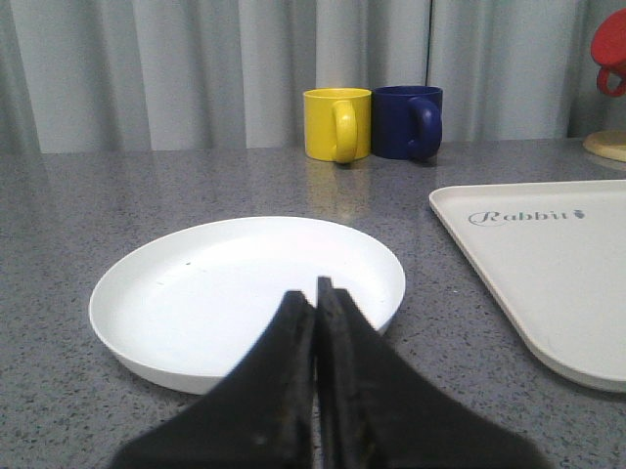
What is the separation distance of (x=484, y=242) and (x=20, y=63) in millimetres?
632

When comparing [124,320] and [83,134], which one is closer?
[124,320]

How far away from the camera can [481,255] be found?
0.346 m

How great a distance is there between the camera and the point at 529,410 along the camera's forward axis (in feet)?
0.701

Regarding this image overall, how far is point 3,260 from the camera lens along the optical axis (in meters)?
0.371

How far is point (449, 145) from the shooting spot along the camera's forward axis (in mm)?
674

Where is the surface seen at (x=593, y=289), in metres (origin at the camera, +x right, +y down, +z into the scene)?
(0.173, 0.048, 0.300)

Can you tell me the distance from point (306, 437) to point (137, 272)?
10.97 inches

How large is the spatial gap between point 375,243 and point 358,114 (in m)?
0.293

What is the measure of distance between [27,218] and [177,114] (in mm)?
279

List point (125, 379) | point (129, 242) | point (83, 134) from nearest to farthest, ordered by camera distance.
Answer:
1. point (125, 379)
2. point (129, 242)
3. point (83, 134)

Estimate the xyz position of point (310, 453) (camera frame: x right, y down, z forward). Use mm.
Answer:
(0, 35, 71)

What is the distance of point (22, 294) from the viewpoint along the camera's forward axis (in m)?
0.322

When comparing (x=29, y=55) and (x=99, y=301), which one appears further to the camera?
(x=29, y=55)

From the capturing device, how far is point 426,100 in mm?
568

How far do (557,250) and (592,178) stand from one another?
21.4 cm

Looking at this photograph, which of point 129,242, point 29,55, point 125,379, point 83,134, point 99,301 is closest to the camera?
point 125,379

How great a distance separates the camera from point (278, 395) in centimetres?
7.1

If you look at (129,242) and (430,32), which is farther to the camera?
(430,32)

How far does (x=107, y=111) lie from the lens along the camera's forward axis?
26.78 inches

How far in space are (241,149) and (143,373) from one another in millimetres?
483

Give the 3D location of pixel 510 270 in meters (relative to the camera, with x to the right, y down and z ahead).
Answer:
(0.132, 0.039, 0.324)

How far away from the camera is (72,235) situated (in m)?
0.412
